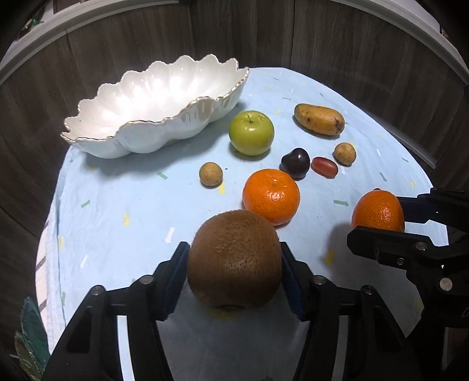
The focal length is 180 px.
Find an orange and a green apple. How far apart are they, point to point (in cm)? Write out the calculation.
Orange: at (271, 193), depth ≈ 12.4 cm
Green apple: at (251, 129), depth ≈ 16.3 cm
Gap across the image ≈ 6.4 cm
Depth gap = 16.3 - 12.4 = 3.9 cm
Straight-line distance = √(gap across the image² + depth gap²) = √(6.4² + 3.9²) = 7.5 cm
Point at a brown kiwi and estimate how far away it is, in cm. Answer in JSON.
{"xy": [235, 254], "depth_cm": 8.3}
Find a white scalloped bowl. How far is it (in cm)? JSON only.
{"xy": [165, 103], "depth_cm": 27.1}
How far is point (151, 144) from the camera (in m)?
0.16
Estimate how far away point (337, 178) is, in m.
0.17
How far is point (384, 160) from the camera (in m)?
0.18
